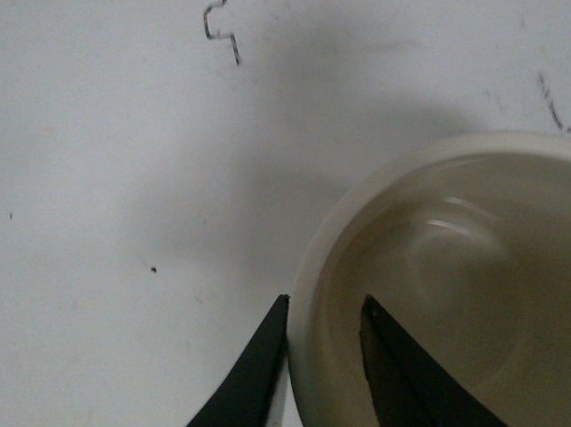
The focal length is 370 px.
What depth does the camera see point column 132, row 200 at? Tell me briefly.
Roughly 0.187 m from the viewpoint.
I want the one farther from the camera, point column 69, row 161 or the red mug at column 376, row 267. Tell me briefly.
I'd need a view that shows the red mug, and this one doesn't.
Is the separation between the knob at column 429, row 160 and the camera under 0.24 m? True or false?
No knob in view, so I can't say.
